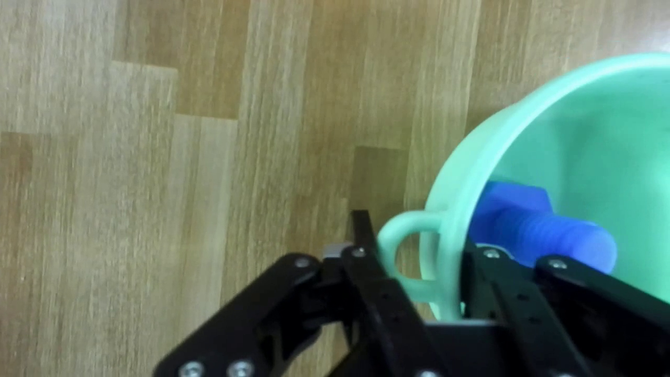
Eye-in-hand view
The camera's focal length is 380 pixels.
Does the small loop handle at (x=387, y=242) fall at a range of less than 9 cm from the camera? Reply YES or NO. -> NO
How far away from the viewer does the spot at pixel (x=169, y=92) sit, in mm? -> about 173 mm
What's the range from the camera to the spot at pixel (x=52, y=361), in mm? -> about 174 mm
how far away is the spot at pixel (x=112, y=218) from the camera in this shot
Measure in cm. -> about 17.3 cm
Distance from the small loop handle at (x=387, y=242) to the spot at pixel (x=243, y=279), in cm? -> about 7.9 cm
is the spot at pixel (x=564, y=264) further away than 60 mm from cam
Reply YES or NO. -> YES
